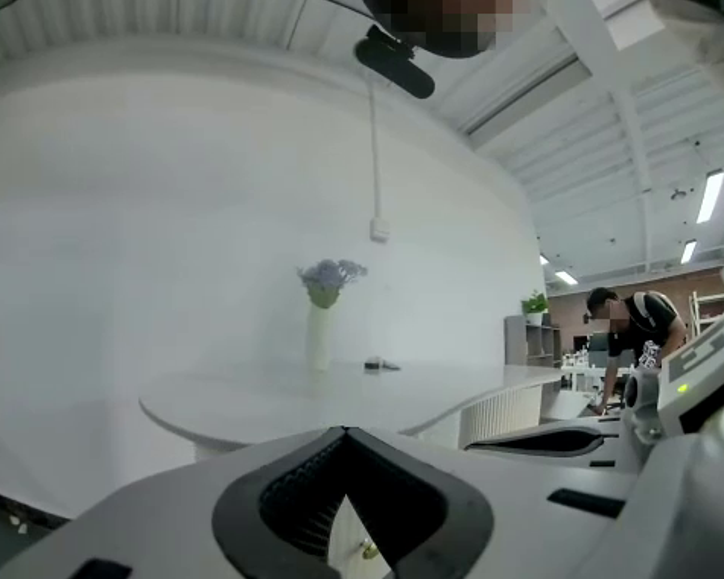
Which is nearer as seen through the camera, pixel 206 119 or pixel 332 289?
pixel 332 289

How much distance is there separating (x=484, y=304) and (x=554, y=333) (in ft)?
3.29

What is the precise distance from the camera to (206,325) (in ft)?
2.07

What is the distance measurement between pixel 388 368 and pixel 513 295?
134.5cm

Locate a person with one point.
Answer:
(633,324)

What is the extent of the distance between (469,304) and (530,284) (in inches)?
39.24

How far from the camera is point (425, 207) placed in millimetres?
1250

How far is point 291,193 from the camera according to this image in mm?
873

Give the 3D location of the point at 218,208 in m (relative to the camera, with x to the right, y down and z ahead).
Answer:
(-0.509, -0.300, 0.722)

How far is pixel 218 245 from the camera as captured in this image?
700 millimetres

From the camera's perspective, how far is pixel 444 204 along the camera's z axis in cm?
135.3

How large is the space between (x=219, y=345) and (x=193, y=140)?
2.718 feet

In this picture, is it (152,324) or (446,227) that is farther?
(446,227)

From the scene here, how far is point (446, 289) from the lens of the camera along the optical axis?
118.6 cm

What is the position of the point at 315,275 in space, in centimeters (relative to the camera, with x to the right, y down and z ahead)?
(-12.5, -3.8, 61.2)

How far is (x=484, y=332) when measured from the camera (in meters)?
1.29

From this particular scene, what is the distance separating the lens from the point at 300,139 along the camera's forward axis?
37.61 inches

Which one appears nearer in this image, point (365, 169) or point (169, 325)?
point (169, 325)
